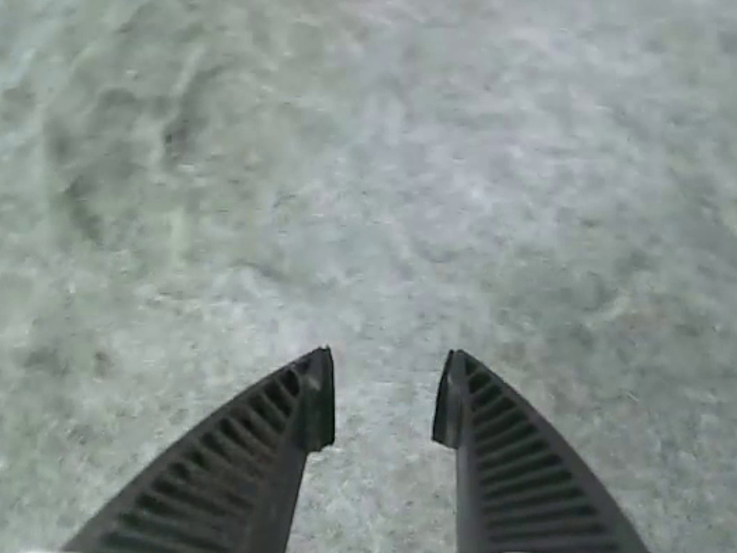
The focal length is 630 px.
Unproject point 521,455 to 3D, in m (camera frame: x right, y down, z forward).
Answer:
(0.025, 0.029, 0.102)

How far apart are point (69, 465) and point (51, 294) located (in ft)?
0.192

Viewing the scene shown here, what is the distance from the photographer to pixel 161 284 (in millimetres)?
224

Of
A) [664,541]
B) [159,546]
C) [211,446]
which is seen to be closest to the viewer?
[159,546]

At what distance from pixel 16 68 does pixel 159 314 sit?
10.8 centimetres

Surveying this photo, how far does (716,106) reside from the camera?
226 millimetres

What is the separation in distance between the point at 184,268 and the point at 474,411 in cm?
14.1

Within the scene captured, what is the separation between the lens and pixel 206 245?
22.6cm

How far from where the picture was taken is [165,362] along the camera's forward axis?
221 millimetres

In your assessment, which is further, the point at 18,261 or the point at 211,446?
the point at 18,261

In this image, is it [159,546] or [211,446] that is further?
[211,446]

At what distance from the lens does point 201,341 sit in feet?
0.728

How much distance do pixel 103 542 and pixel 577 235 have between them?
185mm

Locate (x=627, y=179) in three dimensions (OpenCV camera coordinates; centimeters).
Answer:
(9.3, -3.5, 22.4)

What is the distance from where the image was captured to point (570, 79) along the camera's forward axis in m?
0.230

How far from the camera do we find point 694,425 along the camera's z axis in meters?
0.213

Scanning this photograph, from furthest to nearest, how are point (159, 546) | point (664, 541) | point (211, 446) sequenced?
point (664, 541) → point (211, 446) → point (159, 546)

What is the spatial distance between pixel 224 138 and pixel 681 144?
0.164m

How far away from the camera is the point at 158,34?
23.7cm

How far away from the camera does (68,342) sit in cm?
22.3

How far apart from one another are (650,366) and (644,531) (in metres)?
0.054

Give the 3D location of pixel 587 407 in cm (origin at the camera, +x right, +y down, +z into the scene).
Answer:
(7.4, 4.4, 21.5)
